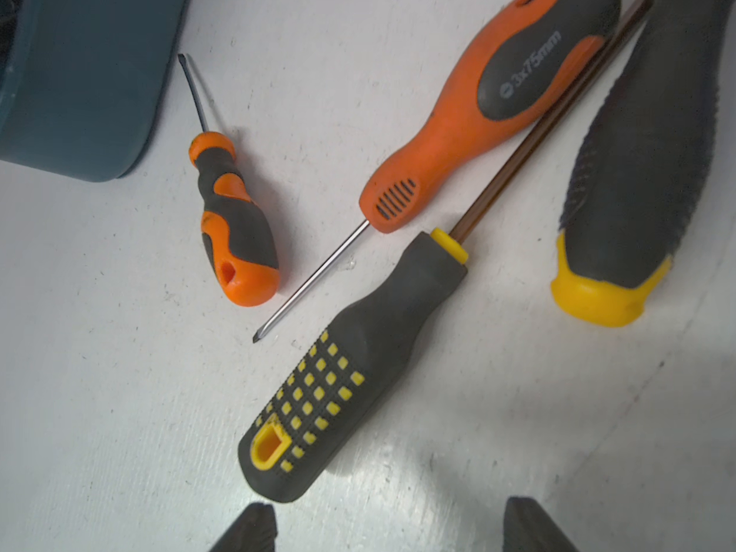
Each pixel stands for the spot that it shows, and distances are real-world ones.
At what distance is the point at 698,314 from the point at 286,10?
188 millimetres

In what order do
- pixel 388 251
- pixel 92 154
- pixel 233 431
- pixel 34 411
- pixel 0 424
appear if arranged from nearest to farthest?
1. pixel 388 251
2. pixel 233 431
3. pixel 92 154
4. pixel 34 411
5. pixel 0 424

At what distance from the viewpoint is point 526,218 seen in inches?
4.56

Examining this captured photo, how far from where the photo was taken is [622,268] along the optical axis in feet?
0.270

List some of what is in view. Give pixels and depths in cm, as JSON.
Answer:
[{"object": "desktop", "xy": [77, 316], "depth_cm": 24.1}]

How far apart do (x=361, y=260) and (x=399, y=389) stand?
4.4 cm

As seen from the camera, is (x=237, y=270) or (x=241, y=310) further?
(x=241, y=310)

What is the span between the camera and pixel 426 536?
116mm

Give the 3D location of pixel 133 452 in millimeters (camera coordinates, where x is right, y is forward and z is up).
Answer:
(-119, 194, -84)

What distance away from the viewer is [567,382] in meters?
0.104

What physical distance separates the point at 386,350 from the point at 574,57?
0.084 m

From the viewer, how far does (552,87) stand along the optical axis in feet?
0.339

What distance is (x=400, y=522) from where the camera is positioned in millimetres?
121

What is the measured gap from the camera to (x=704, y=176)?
0.271ft

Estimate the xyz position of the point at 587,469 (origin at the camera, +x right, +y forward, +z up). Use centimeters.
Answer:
(5.5, 9.9, -4.5)

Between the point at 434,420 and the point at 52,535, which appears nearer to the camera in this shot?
the point at 434,420

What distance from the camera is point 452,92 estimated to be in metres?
0.112

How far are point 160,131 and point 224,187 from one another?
0.096 metres
